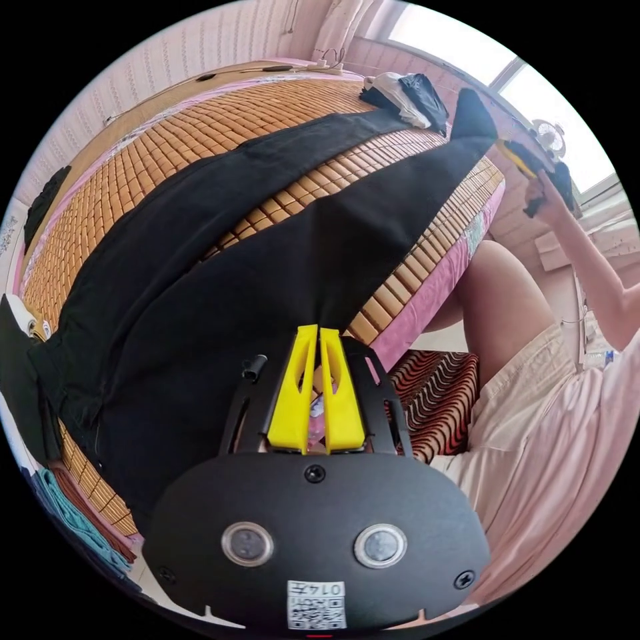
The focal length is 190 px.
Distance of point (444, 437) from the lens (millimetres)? About 234 mm.
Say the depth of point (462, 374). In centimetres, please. About 27.7 cm.
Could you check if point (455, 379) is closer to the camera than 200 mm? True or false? False.
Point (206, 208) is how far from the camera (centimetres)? About 19.3 cm.
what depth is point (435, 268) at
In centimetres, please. About 25.8 cm.
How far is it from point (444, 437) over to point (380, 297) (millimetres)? About 249 mm.
